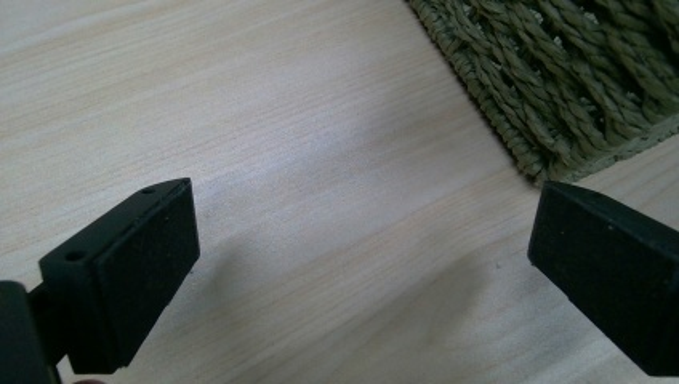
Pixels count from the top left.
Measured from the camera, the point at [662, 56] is 74 mm away.
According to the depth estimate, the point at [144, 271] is 68 mm from the camera.
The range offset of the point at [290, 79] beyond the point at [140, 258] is 68 mm.
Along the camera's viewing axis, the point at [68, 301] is 55 mm out.
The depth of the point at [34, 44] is 132 mm.
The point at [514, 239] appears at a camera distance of 117 mm.
